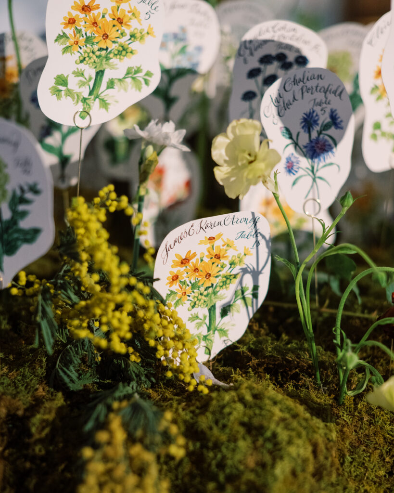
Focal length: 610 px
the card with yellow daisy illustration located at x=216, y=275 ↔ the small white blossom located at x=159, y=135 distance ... 4.1 inches
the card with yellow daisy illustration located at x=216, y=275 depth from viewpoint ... 16.1 inches
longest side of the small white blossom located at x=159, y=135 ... 1.6 inches
